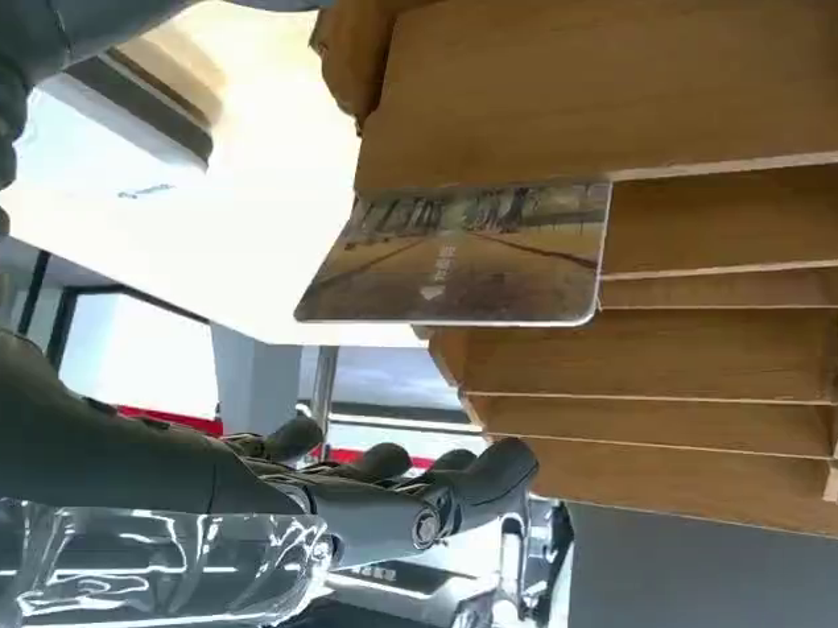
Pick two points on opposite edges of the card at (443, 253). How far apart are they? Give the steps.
True size ≈ 5.3 cm
Opposite edges: (329, 253), (601, 253)
Size in the image = 601 − 329 = 272 px
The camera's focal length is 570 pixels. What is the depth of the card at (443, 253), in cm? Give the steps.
Depth = focal length × true size / size in the image = 570 × 5.3 / 272 = 11.1 cm
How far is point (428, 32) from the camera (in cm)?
13.6
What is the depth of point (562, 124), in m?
0.114
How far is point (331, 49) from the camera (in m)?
0.128
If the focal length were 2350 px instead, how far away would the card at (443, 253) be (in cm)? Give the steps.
Depth = focal length × true size / size in the image = 2350 × 5.3 / 272 = 45.8 cm
